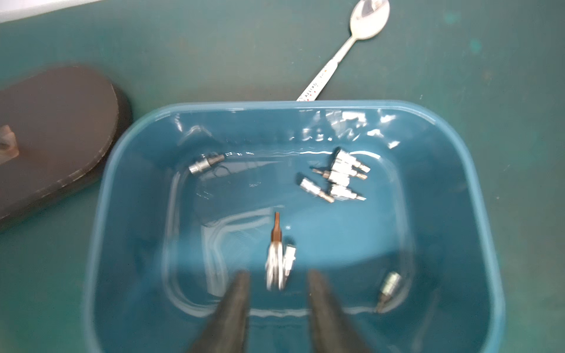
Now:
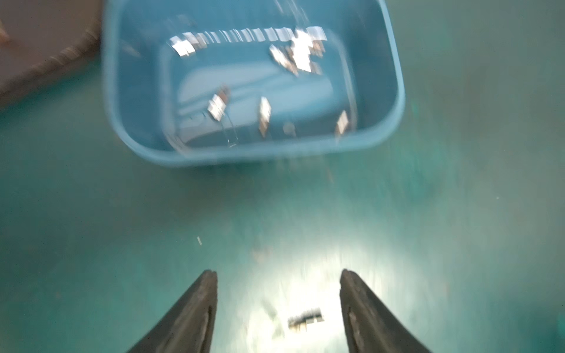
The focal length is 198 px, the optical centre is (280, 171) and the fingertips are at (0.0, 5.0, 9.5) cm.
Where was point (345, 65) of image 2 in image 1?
[398, 193]
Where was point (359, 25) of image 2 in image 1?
[425, 165]
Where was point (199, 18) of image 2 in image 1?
[221, 140]
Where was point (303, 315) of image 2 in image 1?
out of view
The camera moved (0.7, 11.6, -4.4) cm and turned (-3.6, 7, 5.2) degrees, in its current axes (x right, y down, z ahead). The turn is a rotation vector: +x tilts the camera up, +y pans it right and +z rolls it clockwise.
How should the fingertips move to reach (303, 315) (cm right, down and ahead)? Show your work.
Match in image 1: out of view, so can't triangulate
Depth ≈ 19.7 cm
Right of the camera ≈ 2.3 cm
Down from the camera ≈ 13.4 cm
From the fingertips = (right, down, depth) − fingertips = (2.3, 13.4, 19.7) − (0.0, 5.0, 9.5) = (2.3, 8.4, 10.2) cm
Between the fingers? no
